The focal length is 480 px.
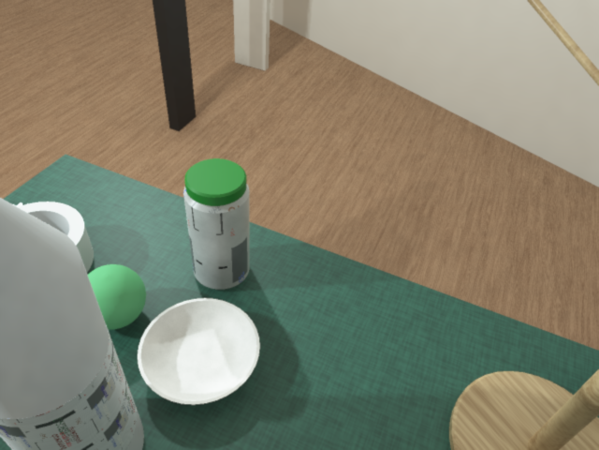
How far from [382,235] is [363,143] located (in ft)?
2.01

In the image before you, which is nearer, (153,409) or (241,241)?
(153,409)

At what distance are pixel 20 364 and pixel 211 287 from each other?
301 millimetres

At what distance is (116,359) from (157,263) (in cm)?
24.0

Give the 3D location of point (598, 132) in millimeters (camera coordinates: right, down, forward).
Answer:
(1293, -399, 2090)

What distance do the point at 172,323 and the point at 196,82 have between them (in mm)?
2312

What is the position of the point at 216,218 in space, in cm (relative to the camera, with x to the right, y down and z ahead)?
(-8.1, -0.6, 47.5)

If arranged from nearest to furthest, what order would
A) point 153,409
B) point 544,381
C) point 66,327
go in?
point 66,327, point 153,409, point 544,381

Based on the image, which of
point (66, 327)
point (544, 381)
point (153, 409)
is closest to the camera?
point (66, 327)

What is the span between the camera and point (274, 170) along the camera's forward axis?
2.11 meters

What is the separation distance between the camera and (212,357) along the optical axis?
493mm

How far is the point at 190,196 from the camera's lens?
471 millimetres

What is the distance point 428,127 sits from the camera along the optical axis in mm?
2454

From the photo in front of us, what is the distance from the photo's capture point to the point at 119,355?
0.49 metres

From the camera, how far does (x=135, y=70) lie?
265.5 centimetres

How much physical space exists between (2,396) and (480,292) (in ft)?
5.40

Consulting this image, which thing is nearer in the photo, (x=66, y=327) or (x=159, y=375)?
(x=66, y=327)

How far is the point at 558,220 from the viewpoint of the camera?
2006mm

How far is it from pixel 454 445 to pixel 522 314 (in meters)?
1.36

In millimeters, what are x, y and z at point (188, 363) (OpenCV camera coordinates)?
(-112, 139, 486)

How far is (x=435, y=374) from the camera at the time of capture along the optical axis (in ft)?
1.65

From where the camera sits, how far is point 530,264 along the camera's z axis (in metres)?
1.81
